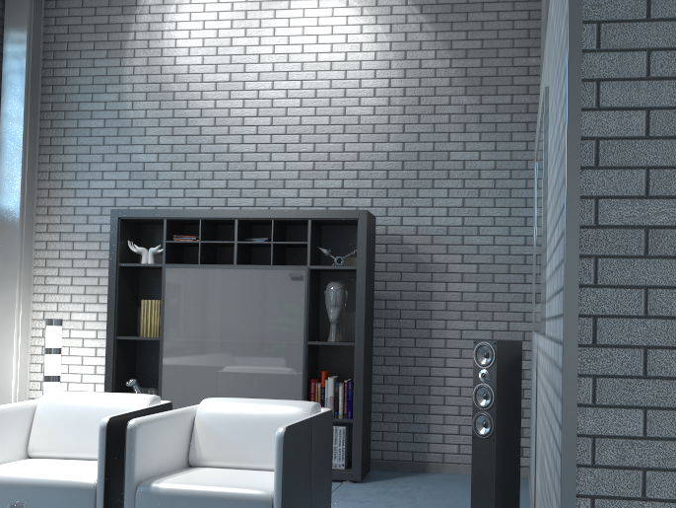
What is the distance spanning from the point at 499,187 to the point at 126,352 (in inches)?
122

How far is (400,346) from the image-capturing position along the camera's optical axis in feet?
21.9

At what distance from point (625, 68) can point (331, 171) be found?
15.9 feet

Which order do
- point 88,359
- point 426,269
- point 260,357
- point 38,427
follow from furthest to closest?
point 88,359 > point 426,269 > point 260,357 > point 38,427

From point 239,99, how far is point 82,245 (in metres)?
1.76

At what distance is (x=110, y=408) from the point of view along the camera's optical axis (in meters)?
4.72

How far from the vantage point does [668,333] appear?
6.68ft

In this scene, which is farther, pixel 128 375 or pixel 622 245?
pixel 128 375

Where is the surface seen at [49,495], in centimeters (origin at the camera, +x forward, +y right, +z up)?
(407, -133, -112)

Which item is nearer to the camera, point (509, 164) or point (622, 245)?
point (622, 245)

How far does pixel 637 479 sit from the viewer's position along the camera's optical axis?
2025 mm

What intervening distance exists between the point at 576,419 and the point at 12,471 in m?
3.05

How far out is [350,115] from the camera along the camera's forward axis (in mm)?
6892

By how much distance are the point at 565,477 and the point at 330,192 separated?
496cm

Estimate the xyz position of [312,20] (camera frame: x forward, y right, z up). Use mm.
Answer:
(7016, -196, 1849)

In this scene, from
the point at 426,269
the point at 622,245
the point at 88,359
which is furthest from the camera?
the point at 88,359

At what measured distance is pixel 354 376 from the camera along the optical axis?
6134 millimetres

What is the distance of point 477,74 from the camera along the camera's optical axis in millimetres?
6715

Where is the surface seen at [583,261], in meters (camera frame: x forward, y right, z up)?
(2.09, 0.60, -0.02)

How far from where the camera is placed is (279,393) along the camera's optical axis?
6224mm

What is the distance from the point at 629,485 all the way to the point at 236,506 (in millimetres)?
2214

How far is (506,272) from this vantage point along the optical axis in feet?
21.5

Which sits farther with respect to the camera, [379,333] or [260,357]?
[379,333]
